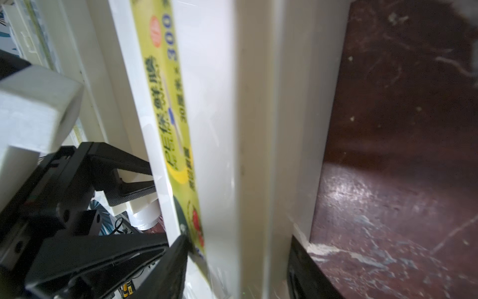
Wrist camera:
what correction lines the end effector up with the yellow label at <158, 34>? horizontal and vertical
(a) 2 cm to the left and 9 cm up
(b) 2 cm to the left and 9 cm down
(c) 2 cm to the right and 9 cm up
(d) 2 cm to the right and 9 cm down
a
